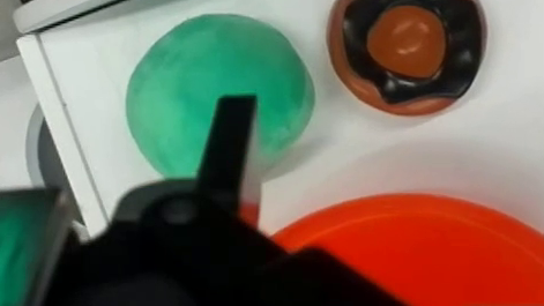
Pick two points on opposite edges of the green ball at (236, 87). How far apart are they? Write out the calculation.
Actual span ≈ 6.6 cm
Edges: (125, 109), (309, 74)
Apparent span = √((309 − 125)² + (109 − 74)²) = 187 px
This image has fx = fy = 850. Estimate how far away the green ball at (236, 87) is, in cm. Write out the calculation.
Depth = focal length × actual span ÷ apparent span = 850 × 6.6 ÷ 187 = 30.0 cm
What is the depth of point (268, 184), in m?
0.348
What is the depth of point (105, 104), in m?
0.351
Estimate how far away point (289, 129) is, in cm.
29.8
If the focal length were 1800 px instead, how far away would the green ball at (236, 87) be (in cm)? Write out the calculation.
Depth = focal length × actual span ÷ apparent span = 1800 × 6.6 ÷ 187 = 63.5 cm
